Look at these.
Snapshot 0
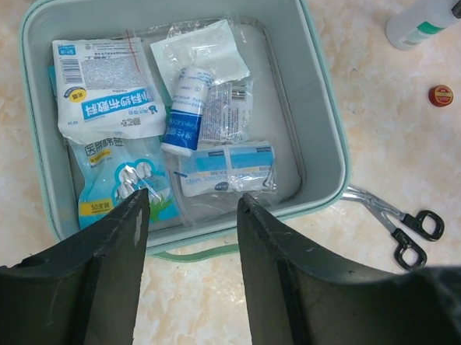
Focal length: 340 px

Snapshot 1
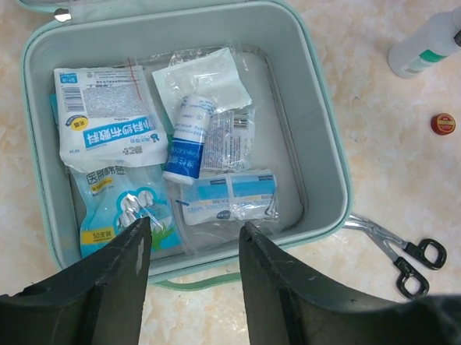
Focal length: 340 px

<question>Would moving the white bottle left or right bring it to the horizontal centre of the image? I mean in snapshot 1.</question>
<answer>left</answer>
